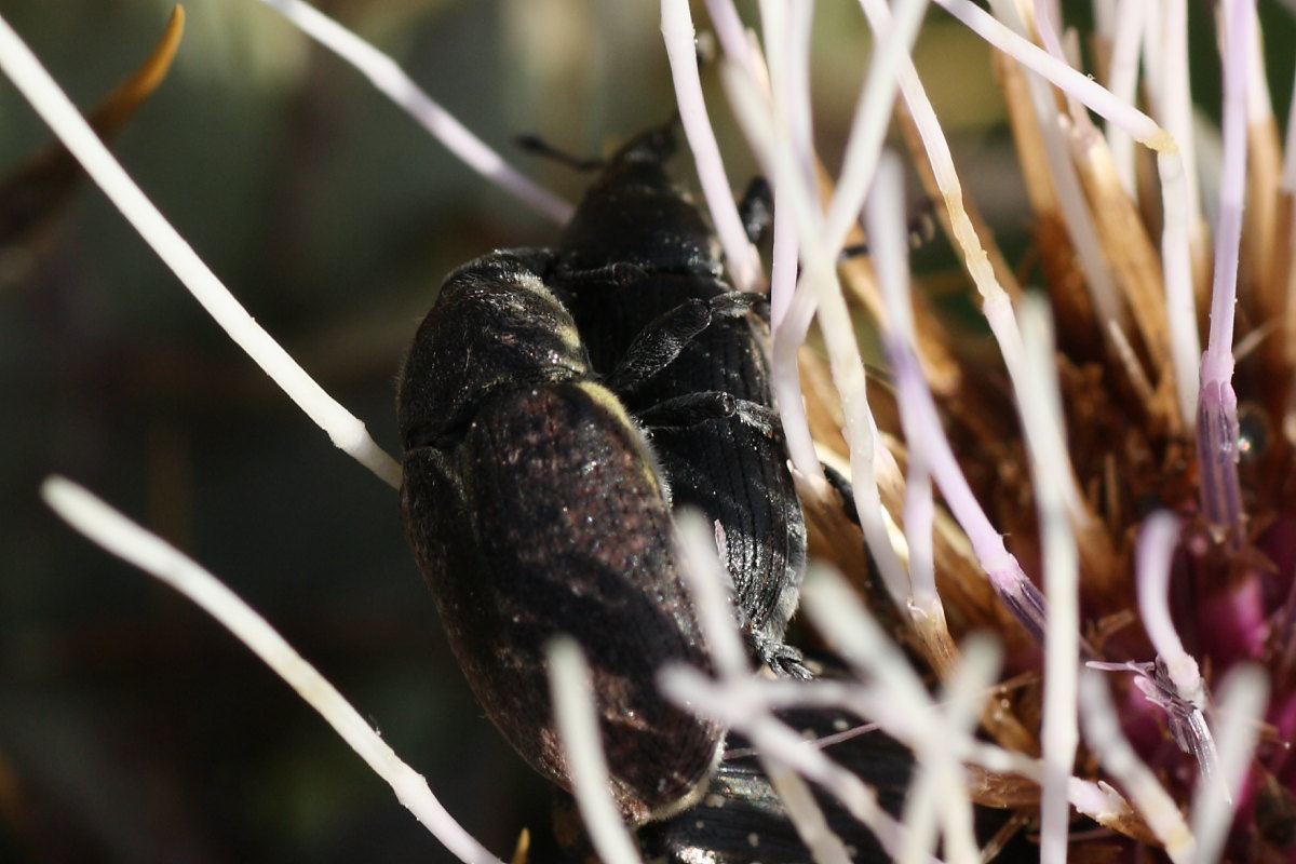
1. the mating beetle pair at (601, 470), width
0.8 centimeters
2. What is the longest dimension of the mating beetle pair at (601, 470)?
1.4 centimeters
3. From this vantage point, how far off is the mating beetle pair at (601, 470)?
4.5 centimeters
